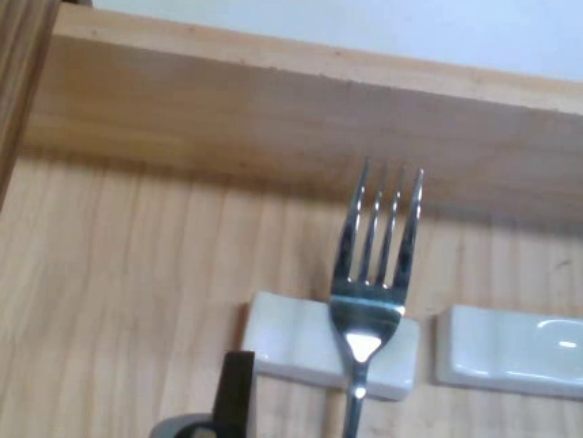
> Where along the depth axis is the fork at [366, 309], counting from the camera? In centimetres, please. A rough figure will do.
~35 centimetres.
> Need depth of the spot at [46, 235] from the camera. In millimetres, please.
~376 millimetres.
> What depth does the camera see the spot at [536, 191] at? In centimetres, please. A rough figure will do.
~38 centimetres.
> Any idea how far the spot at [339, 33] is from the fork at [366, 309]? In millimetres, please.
~171 millimetres.
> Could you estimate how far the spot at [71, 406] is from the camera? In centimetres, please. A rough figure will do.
~34 centimetres.
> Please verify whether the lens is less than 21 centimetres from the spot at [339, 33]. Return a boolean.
False
